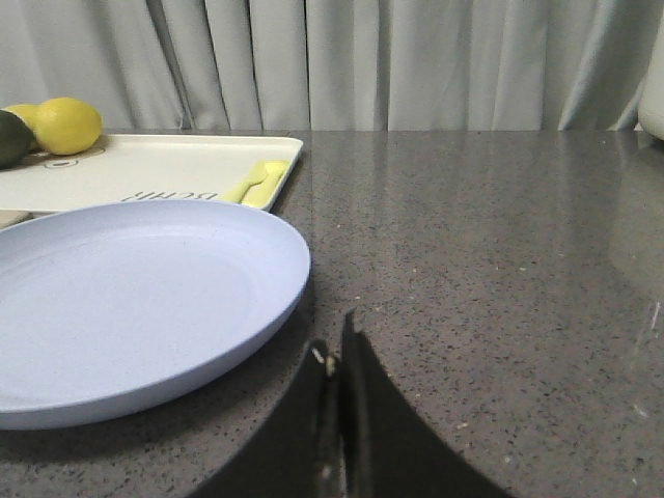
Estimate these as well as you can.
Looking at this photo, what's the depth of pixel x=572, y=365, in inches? 10.1
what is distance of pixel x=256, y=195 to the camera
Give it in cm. 46.5
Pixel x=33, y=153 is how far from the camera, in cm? 62.4
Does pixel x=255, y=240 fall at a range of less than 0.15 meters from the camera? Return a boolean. false
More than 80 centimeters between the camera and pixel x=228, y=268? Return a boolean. false
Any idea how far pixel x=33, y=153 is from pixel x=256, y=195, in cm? 33.8
